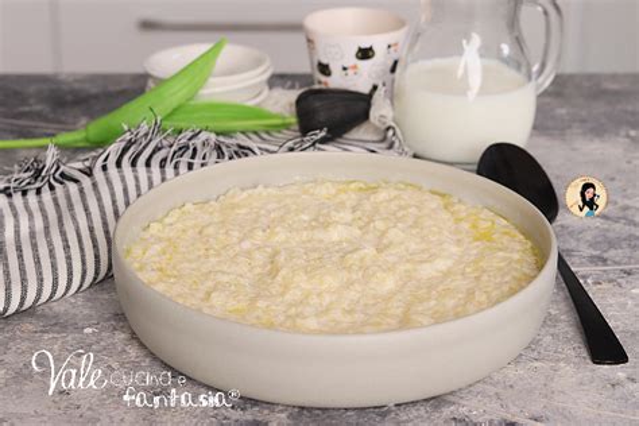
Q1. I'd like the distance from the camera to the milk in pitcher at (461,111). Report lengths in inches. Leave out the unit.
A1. 40.4

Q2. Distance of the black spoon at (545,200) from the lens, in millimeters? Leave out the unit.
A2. 960

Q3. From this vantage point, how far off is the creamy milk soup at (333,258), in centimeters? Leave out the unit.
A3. 84.7

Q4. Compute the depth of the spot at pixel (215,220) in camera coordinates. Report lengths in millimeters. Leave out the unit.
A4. 894

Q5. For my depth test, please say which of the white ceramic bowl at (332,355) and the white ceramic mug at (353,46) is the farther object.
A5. white ceramic mug

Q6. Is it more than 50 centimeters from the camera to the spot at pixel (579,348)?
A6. yes

